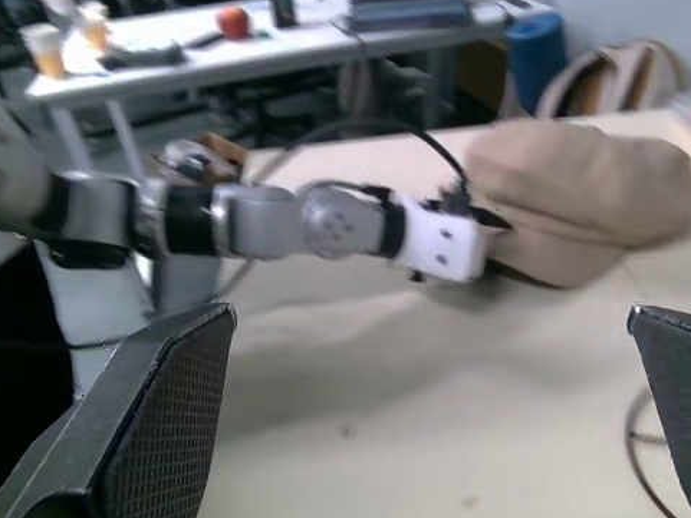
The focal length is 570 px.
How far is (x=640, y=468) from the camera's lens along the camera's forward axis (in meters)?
0.34

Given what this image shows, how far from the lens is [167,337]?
0.08 meters

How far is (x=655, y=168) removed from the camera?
53.1 cm

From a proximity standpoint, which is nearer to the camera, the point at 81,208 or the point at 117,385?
the point at 117,385

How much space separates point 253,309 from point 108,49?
3.082 ft

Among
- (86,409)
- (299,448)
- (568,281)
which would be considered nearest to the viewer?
(86,409)

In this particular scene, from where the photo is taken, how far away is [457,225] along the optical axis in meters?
0.42

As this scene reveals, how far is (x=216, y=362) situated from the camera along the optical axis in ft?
0.30

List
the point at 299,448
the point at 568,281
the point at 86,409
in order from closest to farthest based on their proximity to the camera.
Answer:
the point at 86,409 → the point at 299,448 → the point at 568,281

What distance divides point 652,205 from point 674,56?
701 millimetres

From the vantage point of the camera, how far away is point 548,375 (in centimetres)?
41.8

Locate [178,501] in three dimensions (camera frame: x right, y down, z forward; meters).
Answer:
(-0.022, 0.032, 0.073)

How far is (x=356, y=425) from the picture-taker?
0.40m

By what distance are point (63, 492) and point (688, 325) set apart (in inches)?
3.43

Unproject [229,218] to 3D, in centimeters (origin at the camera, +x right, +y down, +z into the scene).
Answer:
(-8.2, -2.8, 40.2)

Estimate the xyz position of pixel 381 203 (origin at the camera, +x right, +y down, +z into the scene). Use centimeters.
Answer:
(2.7, -4.2, 43.1)

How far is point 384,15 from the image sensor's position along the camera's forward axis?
125.9 cm

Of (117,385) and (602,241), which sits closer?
(117,385)

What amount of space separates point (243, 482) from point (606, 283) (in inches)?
13.68

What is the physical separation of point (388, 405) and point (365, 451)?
42mm

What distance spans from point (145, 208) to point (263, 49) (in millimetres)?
902

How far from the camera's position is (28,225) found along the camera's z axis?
37.5cm

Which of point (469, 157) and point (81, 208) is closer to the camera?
point (81, 208)
